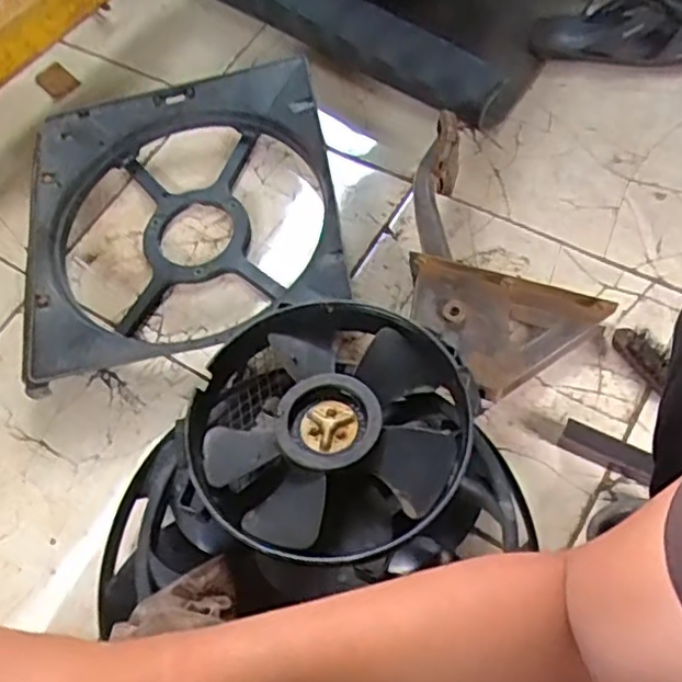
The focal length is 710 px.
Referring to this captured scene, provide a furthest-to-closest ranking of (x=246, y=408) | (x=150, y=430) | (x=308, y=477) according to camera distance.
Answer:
(x=150, y=430) → (x=246, y=408) → (x=308, y=477)

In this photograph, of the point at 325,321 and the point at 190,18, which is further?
the point at 190,18

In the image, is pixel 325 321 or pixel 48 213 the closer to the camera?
pixel 325 321

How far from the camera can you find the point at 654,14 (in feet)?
2.99

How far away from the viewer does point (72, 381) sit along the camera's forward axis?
0.93 metres

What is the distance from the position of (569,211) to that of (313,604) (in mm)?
715

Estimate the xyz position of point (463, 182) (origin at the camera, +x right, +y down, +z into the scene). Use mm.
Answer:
(170, -221, 983)

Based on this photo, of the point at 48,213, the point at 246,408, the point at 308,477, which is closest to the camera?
the point at 308,477

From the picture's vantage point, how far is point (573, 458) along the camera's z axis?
0.80 meters

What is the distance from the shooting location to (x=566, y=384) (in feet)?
2.76

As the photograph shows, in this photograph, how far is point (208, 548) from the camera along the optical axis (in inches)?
30.17

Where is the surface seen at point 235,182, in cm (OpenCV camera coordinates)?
(-15.5, -23.2, 103.2)

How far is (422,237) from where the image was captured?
3.067 ft

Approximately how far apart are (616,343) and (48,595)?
727mm

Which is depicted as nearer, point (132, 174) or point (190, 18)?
point (132, 174)

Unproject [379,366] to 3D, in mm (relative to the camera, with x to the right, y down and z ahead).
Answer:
(46, 30, 828)

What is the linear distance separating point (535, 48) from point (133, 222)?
0.66 m

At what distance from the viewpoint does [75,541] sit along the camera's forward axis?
0.84m

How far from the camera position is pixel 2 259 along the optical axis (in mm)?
1013

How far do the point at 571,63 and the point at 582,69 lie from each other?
18mm

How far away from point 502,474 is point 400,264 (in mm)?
336

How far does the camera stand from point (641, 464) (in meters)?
0.76

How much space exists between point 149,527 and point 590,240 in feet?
2.12
